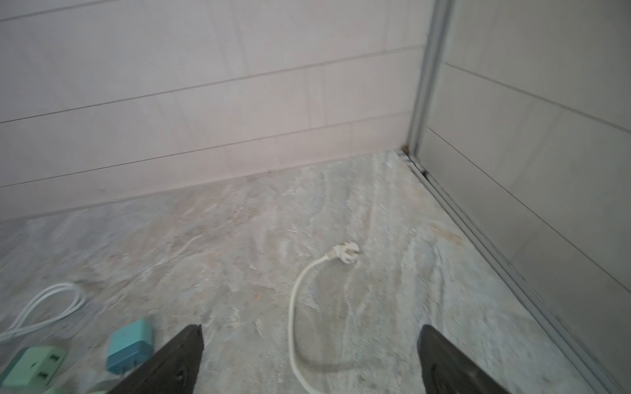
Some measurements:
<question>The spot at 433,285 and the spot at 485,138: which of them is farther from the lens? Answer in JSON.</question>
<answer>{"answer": "spot at 485,138"}</answer>
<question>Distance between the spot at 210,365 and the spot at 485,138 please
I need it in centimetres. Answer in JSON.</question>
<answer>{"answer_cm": 52.3}</answer>
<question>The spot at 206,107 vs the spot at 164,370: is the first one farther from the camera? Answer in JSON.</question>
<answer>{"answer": true}</answer>
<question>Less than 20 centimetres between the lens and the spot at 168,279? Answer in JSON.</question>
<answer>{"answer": false}</answer>
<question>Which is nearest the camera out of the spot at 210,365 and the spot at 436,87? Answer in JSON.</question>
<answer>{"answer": "spot at 210,365"}</answer>
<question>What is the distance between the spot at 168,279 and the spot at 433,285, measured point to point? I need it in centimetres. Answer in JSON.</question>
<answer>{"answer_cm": 41.0}</answer>
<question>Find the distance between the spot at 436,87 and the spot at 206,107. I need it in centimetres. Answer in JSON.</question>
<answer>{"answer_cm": 48.9}</answer>
